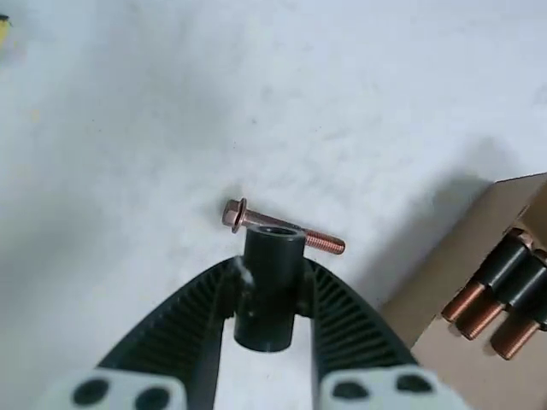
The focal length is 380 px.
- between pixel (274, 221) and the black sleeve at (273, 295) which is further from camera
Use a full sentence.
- Of pixel (274, 221) and the black sleeve at (273, 295), the one sitting further away is pixel (274, 221).
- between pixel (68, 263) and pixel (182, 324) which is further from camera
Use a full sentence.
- Of pixel (68, 263) and pixel (182, 324), the one sitting further away is pixel (68, 263).
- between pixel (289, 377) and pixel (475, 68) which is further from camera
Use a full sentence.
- Of pixel (289, 377) and pixel (475, 68), the one sitting further away is pixel (475, 68).
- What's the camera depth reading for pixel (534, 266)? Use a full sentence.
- In camera coordinates, pixel (534, 266) has a depth of 9.4 inches.
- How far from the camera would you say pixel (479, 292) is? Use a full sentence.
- The distance between the lens and pixel (479, 292) is 9.4 inches.
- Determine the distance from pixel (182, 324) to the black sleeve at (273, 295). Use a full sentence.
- A straight line from pixel (182, 324) to the black sleeve at (273, 295) would be 1.3 inches long.
